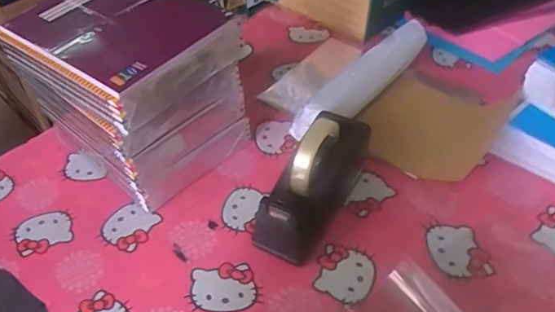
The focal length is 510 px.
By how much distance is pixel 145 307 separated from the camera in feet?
2.019

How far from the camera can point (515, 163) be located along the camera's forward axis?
0.785m

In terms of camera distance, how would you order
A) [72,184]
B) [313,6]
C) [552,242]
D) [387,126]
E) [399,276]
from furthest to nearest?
[313,6] → [387,126] → [72,184] → [552,242] → [399,276]

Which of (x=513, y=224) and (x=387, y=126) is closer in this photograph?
(x=513, y=224)

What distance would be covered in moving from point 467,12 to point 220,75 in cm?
75.7

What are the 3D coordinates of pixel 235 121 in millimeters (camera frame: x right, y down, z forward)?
(-67, -52, 788)

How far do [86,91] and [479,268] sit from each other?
1.746 ft

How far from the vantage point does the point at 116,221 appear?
2.357 ft

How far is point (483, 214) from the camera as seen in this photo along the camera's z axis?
0.732 m

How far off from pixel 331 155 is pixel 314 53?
40.7 centimetres

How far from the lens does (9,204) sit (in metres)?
0.753

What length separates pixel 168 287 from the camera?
0.637m

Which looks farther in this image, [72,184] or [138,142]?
[72,184]

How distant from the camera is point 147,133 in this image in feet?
2.143

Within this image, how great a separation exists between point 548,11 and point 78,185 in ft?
3.203

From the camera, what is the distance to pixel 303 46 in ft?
3.554

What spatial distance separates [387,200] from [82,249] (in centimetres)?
44.2

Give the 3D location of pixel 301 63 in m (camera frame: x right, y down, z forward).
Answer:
(0.045, -0.180, 1.025)

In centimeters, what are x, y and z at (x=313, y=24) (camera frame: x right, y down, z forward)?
(7.4, -28.3, 113.5)

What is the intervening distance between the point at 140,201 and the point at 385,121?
0.444m

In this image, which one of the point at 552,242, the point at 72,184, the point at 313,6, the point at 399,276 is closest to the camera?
the point at 399,276

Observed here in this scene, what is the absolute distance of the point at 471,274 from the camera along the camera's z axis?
2.170ft

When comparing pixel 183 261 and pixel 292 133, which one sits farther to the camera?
pixel 292 133
